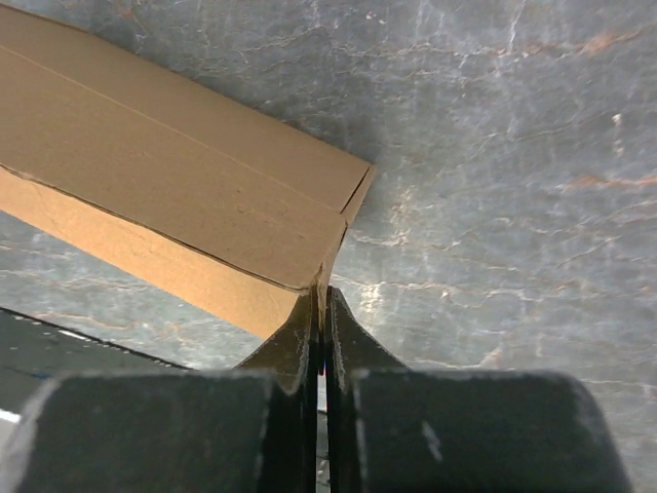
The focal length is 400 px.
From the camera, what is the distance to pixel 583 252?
32.7cm

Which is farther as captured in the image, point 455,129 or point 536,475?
point 455,129

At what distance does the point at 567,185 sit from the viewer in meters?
0.315

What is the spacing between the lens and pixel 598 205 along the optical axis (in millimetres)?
317

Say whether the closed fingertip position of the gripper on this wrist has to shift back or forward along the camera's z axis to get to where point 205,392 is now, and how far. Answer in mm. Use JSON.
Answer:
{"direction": "back", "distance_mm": 116}

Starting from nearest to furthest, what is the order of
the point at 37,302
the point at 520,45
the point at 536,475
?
1. the point at 536,475
2. the point at 520,45
3. the point at 37,302

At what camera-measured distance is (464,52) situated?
30.0 centimetres

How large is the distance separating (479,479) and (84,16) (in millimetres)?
412

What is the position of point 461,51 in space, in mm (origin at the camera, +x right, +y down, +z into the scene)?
(101, -147, 300)

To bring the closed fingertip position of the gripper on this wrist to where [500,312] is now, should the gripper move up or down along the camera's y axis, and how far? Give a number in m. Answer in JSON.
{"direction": "down", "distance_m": 0.039}

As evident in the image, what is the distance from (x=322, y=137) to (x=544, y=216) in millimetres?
191

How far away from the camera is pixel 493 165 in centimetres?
31.8

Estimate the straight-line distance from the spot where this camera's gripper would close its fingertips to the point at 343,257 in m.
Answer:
0.201

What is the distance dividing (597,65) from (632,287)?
18.0cm

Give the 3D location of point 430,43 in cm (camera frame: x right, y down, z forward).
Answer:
(7.8, -15.3, 30.1)

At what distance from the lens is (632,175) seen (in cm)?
30.9

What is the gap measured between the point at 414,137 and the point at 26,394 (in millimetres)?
467

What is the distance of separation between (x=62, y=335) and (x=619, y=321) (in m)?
0.519

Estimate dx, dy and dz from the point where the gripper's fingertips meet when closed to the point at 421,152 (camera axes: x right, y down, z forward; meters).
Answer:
(0.078, -0.094, 0.171)

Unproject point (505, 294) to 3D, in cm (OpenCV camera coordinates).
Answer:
(15.3, 4.0, 34.2)

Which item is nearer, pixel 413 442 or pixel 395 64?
pixel 413 442

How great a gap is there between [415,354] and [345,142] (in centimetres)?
19.8

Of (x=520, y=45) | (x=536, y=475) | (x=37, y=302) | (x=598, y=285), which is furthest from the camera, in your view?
(x=37, y=302)

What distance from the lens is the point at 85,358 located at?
0.402 metres

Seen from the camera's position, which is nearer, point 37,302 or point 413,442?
point 413,442

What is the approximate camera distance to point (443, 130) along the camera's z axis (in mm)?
315

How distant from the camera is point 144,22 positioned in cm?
31.8
